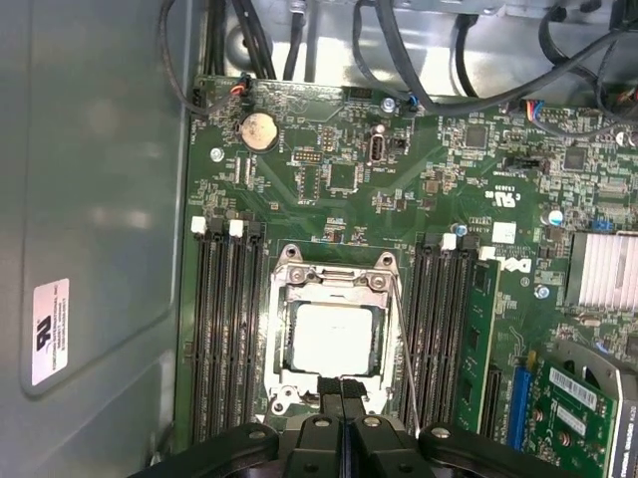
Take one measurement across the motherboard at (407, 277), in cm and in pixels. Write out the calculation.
True size ≈ 18.7 cm
Edge pixels: (406, 424), (409, 102)
Size in pixels = sqrt((409 - 406)^2 + (424 - 102)^2) = 322 px
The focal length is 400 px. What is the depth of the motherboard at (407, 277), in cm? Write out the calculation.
Depth = focal length * true size / size in pixels = 400 * 18.7 / 322 = 23.2 cm
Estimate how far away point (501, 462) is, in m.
0.095
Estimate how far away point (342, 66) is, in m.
0.236
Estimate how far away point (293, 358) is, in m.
0.228
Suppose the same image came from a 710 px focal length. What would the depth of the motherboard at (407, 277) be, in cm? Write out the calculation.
Depth = focal length * true size / size in pixels = 710 * 18.7 / 322 = 41.2 cm
